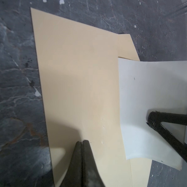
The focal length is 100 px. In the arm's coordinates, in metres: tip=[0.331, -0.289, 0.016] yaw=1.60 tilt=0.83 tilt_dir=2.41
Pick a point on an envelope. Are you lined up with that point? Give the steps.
Envelope: pixel (78, 81)
Going straight down, the gripper lands at: (78, 147)
Offset right in the image: about -0.002 m
Offset up in the image: about 0.057 m
Image right, in the arm's axes = (cos(yaw), sin(yaw)) = (cos(1.60), sin(1.60)) = (-0.029, 1.000)
Image up, in the arm's axes = (-sin(yaw), cos(yaw)) = (-1.000, -0.029)
Move = offset right * image right + offset up * image up = -0.002 * (-0.029, 1.000) + 0.057 * (-1.000, -0.029) = (-0.057, -0.004) m
Goal = tip + move = (0.331, -0.289) + (-0.057, -0.004) = (0.274, -0.293) m
Length of the move = sqrt((-0.057)^2 + (-0.004)^2) = 0.057 m
Lined up (within 0.02 m)? 0.057 >= 0.02, so no
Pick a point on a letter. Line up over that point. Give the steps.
Letter: pixel (151, 96)
Going straight down, the gripper lands at: (78, 147)
Offset right in the image: about 0.103 m
Offset up in the image: about 0.045 m
Image right, in the arm's axes = (cos(yaw), sin(yaw)) = (cos(1.60), sin(1.60)) = (-0.029, 1.000)
Image up, in the arm's axes = (-sin(yaw), cos(yaw)) = (-1.000, -0.029)
Move = offset right * image right + offset up * image up = 0.103 * (-0.029, 1.000) + 0.045 * (-1.000, -0.029) = (-0.048, 0.102) m
Goal = tip + move = (0.331, -0.289) + (-0.048, 0.102) = (0.283, -0.187) m
Length of the move = sqrt((-0.048)^2 + 0.102^2) = 0.113 m
Lined up before moving (within 0.02 m)? 0.113 >= 0.02, so no
